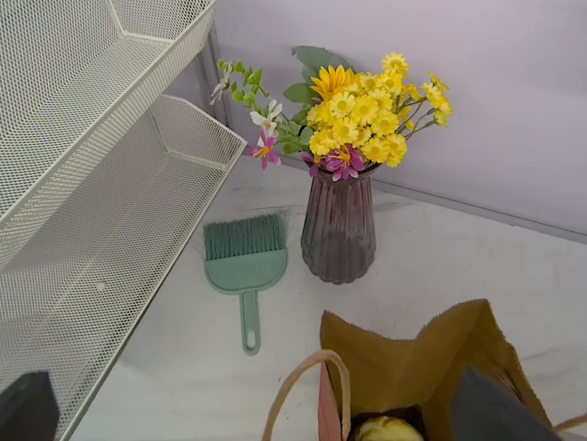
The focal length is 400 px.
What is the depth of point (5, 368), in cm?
39.6
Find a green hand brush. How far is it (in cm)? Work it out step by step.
Location: (244, 265)
Opposite edges: (245, 219), (247, 354)
Size in the image = √((247 − 245)² + (354 − 219)²) = 135 px
Actual size ≈ 18.7 cm
Distance from the camera = focal length × actual size ÷ size in the image = 400 × 18.7 ÷ 135 = 55.4 cm
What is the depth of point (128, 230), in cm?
49.1
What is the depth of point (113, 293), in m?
0.435
